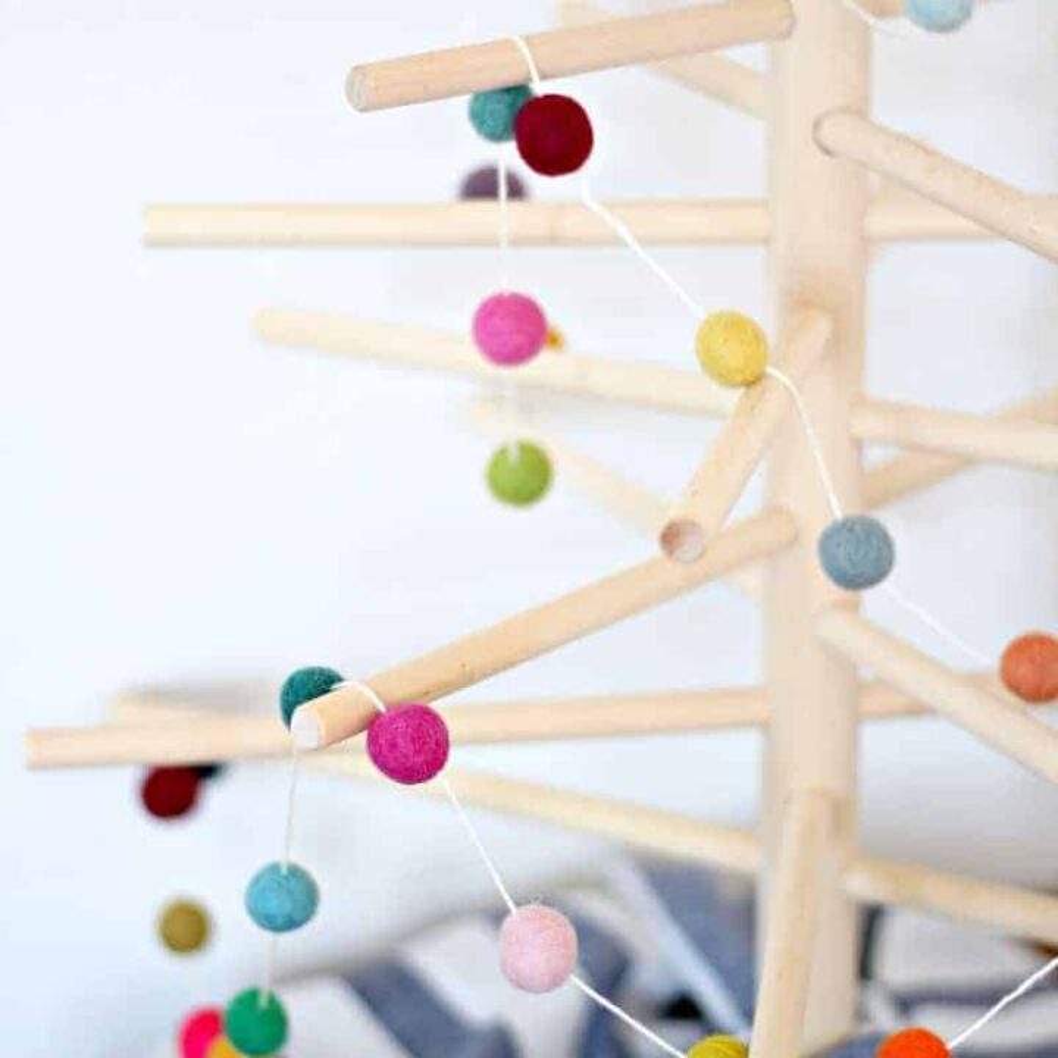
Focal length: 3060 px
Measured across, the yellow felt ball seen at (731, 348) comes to twenty-four millimetres.
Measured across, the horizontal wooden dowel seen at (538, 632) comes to twelve millimetres.
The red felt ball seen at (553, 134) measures twenty-three millimetres across.
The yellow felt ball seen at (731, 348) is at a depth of eight hundred ninety-four millimetres.
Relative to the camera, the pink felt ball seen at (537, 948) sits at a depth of eight hundred sixty-four millimetres.
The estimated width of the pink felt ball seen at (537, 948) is twenty-two millimetres.
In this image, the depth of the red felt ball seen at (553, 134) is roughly eight hundred sixty-two millimetres.
